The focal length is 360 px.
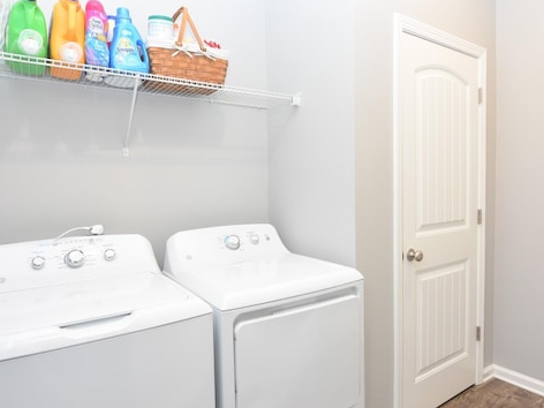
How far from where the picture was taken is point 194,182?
186 cm

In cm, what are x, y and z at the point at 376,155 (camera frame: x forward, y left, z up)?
(167, -48, 23)

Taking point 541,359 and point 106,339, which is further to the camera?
point 541,359

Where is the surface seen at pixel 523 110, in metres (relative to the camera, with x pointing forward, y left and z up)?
(2.19, -1.49, 0.56)

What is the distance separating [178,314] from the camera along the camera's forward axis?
1036 millimetres

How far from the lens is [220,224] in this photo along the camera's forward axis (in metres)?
1.95

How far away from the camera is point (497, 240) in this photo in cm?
234

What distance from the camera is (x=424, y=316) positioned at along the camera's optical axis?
192 centimetres

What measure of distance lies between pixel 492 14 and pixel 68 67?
7.94 feet

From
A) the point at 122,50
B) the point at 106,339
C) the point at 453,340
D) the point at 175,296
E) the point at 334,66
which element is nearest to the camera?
the point at 106,339

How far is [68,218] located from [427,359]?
1.92 meters

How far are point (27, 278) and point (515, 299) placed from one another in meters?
2.62

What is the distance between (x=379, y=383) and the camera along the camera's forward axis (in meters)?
1.73

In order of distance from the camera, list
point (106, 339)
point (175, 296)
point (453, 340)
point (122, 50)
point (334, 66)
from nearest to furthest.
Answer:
point (106, 339), point (175, 296), point (122, 50), point (334, 66), point (453, 340)

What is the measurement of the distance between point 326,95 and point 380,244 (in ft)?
2.47

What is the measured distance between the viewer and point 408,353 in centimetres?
184

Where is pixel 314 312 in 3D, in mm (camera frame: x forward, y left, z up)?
(1307, -150, -397)

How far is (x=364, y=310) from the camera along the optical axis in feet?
5.39

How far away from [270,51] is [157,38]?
0.78 m

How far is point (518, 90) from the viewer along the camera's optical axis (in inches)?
86.8

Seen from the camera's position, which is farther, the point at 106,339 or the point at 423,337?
the point at 423,337

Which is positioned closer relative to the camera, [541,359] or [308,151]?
[308,151]

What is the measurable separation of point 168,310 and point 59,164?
0.91m
